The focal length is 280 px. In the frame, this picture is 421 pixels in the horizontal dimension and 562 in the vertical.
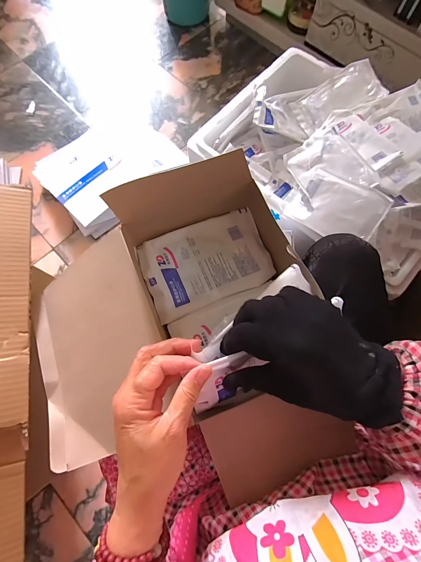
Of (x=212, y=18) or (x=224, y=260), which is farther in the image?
(x=212, y=18)

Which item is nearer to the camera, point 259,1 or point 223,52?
point 259,1

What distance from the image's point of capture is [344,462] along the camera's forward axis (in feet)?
0.981

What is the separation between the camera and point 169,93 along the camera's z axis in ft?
3.563

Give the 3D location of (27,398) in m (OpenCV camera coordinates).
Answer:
(-0.244, 0.156, 0.372)

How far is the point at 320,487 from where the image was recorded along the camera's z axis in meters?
0.279

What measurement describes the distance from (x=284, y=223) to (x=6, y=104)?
118.0 centimetres

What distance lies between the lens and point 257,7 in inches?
39.84

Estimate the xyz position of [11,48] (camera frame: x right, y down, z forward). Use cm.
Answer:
(-80.9, -94.4, 113.4)

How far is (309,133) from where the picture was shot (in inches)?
26.67

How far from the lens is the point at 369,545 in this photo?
7.64 inches

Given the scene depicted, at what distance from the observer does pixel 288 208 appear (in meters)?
0.599

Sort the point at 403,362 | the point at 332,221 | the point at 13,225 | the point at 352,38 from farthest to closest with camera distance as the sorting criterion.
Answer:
the point at 352,38 > the point at 332,221 > the point at 13,225 > the point at 403,362

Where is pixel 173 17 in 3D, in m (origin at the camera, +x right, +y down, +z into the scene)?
(-0.151, -1.078, 1.142)

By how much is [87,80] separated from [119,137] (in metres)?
0.348

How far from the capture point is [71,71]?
111.8 centimetres

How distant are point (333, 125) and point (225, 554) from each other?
75.3 centimetres

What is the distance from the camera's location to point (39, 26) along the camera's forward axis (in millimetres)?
1179

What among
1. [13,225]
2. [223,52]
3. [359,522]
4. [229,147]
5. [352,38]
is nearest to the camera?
[359,522]

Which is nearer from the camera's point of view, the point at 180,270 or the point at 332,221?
the point at 180,270

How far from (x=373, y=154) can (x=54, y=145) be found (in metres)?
1.030

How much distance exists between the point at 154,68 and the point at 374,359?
1343 mm

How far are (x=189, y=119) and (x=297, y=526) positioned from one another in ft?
3.786
